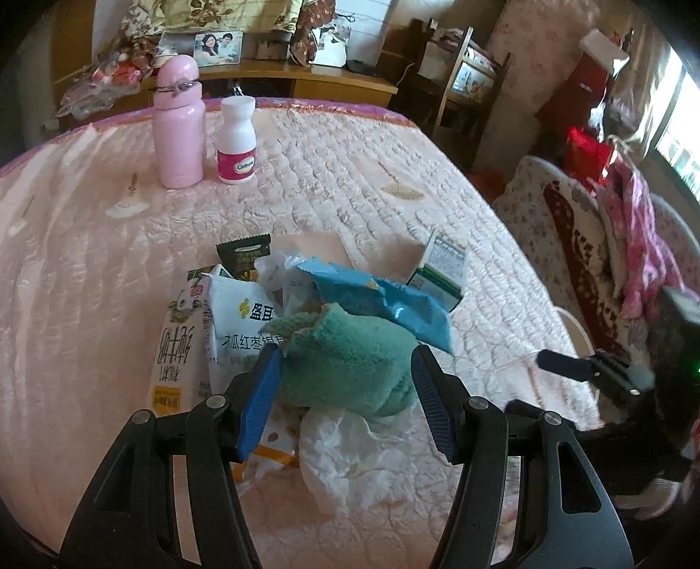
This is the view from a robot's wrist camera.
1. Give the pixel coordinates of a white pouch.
238,320
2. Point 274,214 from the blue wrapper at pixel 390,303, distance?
17.9 cm
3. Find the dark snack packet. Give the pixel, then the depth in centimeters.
245,259, 22.0 cm
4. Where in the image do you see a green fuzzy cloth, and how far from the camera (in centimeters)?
346,356, 12.1 cm
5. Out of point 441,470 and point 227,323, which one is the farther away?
Point 441,470
